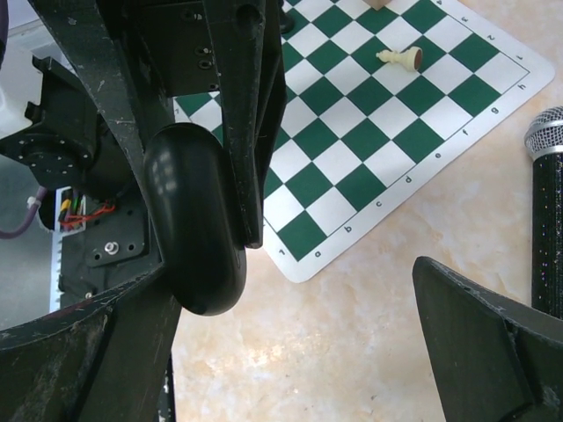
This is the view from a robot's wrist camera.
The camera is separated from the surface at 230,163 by 13.3 cm.
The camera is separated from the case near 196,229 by 12.2 cm.
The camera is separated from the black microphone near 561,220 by 27.7 cm.
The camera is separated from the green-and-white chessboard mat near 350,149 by 38.4 cm.
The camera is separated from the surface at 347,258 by 35.0 cm.
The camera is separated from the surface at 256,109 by 12.9 cm.
